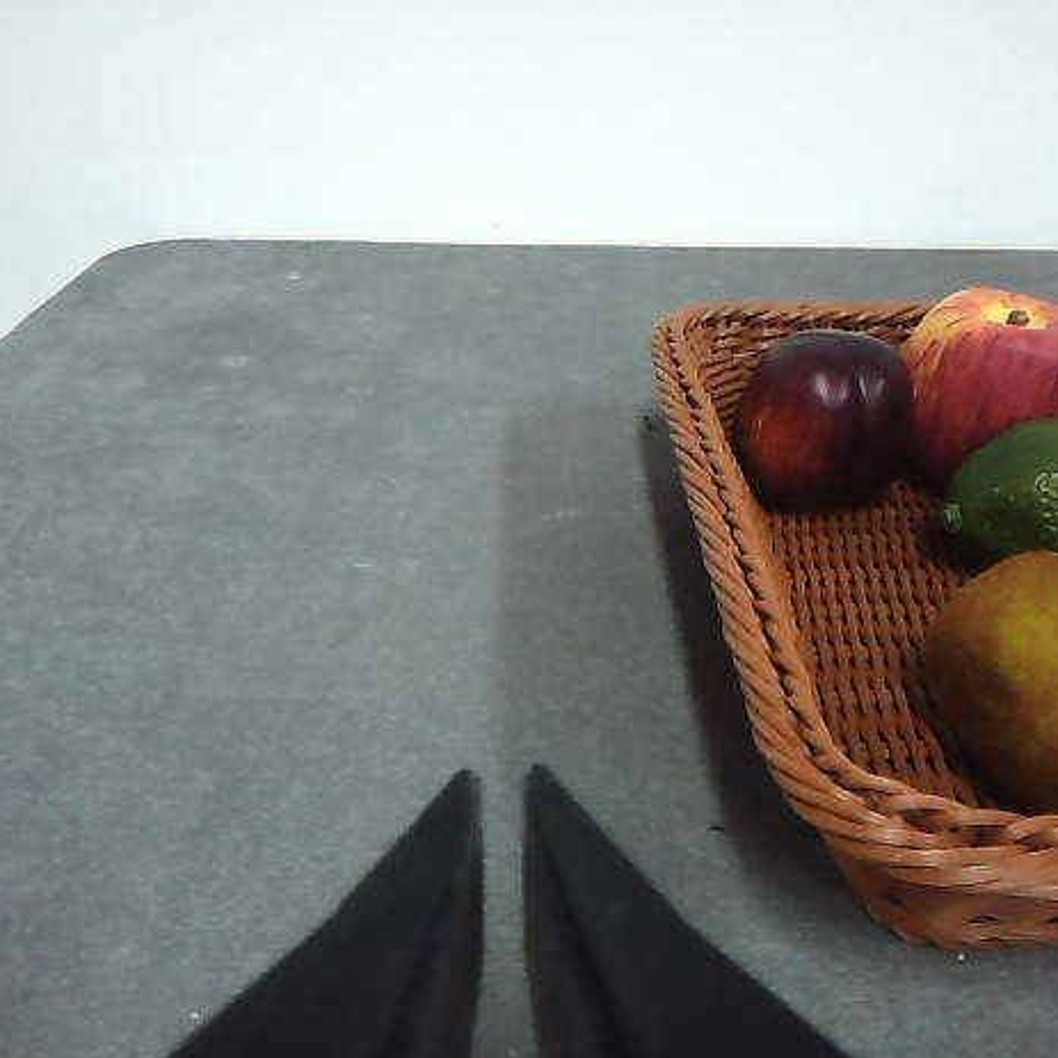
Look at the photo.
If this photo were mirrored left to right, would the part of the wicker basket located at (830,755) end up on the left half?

Yes

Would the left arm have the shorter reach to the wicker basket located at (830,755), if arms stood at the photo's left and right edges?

No

